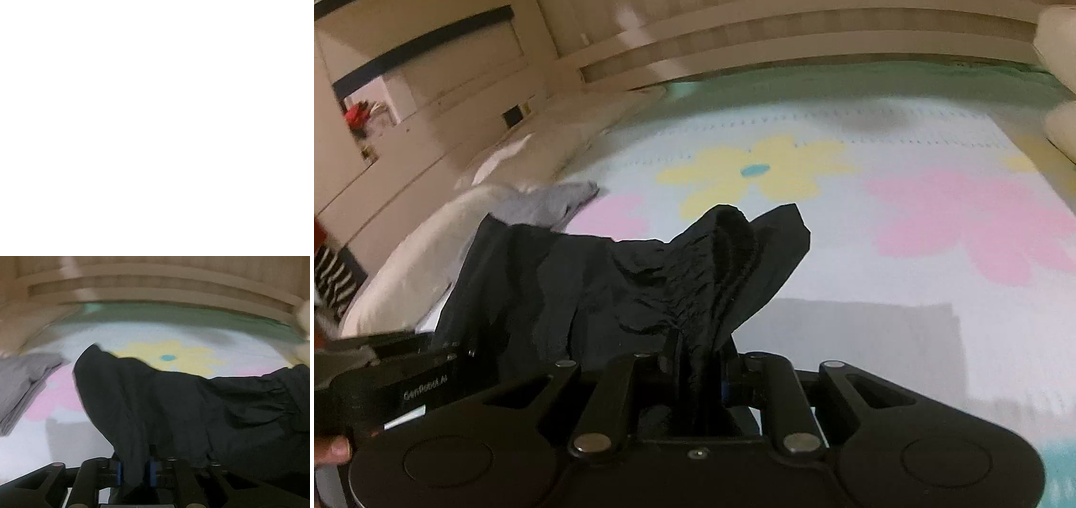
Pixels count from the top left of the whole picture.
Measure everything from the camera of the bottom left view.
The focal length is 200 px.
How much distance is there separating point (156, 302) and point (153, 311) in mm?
119

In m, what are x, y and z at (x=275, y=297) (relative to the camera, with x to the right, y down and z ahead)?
(0.767, -0.553, 1.018)

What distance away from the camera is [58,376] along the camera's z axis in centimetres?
46.9

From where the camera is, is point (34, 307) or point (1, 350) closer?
point (1, 350)

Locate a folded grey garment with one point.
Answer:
(2, 391)

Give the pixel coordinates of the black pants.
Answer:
(192, 413)

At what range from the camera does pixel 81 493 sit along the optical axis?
6.3 cm

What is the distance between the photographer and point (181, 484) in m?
0.070

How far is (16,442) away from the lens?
0.284 metres

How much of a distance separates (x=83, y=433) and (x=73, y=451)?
4.2 cm

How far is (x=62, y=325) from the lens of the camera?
80.1 cm

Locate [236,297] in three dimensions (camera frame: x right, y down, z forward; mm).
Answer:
(496, -517, 1059)

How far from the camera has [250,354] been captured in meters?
0.664

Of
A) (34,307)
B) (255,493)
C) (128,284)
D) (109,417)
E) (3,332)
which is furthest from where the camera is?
(128,284)

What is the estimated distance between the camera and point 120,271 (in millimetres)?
958

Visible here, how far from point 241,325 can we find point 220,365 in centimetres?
55.2

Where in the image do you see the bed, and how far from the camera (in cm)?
(5, 455), 25.4 cm

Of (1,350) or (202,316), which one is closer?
(1,350)

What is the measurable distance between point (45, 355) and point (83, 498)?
52.2 cm

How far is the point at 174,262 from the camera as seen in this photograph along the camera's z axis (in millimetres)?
974
